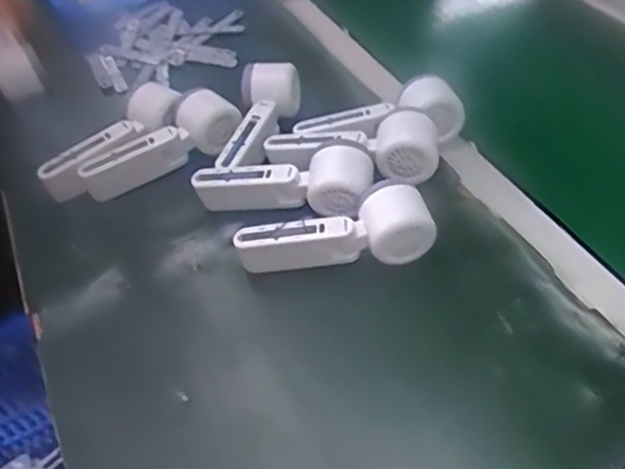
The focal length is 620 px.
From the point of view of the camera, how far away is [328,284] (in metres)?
0.527

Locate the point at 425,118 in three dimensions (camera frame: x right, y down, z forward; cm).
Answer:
(10.2, -10.4, 55.3)

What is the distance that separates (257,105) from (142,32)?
225mm

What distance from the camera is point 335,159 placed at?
0.529 metres

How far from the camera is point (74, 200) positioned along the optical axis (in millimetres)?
618

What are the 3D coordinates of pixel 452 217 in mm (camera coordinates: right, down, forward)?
(128, -15, 559)

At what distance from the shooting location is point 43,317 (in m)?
0.535

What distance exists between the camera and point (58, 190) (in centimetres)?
60.6

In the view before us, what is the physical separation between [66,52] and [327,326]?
39.8 cm

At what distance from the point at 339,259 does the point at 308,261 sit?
1.08 inches

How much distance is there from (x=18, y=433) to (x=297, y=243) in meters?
0.806

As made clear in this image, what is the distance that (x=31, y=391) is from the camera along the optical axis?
40.96 inches

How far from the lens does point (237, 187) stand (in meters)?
0.555

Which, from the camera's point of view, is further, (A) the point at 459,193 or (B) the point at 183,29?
(B) the point at 183,29

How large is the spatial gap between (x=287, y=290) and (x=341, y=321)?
0.183 ft

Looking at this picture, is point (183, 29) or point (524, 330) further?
point (183, 29)

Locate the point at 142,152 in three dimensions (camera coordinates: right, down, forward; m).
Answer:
(-0.161, -0.078, 0.594)

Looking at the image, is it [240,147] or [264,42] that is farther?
[264,42]

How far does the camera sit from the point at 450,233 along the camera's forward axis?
0.542 meters

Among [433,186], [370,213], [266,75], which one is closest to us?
[370,213]

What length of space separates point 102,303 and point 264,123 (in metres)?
0.225

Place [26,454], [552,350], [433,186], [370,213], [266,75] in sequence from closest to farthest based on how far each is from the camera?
[552,350]
[370,213]
[433,186]
[266,75]
[26,454]

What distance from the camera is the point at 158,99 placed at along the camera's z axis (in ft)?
2.007
